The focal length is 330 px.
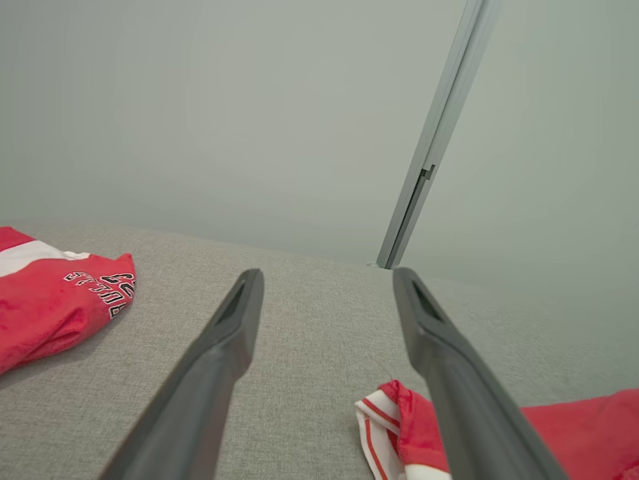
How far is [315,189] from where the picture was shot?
719mm

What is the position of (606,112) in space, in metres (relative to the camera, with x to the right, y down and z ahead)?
(0.654, -0.291, 0.691)

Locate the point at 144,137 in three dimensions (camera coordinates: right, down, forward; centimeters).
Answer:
(-33.9, -19.9, 64.1)

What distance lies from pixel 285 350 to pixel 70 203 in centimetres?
65.1

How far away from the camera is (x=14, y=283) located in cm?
24.5

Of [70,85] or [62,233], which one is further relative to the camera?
[70,85]

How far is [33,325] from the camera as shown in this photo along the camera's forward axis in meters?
0.217

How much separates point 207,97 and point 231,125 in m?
0.065

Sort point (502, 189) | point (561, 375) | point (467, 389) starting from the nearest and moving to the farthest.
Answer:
1. point (467, 389)
2. point (561, 375)
3. point (502, 189)

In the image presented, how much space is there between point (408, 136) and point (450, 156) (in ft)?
0.386

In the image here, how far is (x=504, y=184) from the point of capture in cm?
75.8

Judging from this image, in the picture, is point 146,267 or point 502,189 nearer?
point 146,267

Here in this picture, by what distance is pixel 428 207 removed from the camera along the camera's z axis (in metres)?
0.774

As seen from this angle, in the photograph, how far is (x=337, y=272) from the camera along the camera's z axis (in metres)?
0.450

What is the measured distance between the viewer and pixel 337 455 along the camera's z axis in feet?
0.689

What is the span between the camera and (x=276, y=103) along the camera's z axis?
637 mm

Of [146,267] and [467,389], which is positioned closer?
[467,389]

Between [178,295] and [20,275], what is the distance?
0.119 metres

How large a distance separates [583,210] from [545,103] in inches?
12.15

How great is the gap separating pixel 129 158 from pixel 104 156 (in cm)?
4.7

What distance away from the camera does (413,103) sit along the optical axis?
658mm

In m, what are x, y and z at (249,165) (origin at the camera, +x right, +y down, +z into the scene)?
(-0.144, -0.154, 0.683)

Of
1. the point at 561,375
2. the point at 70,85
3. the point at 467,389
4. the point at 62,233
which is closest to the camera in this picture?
the point at 467,389
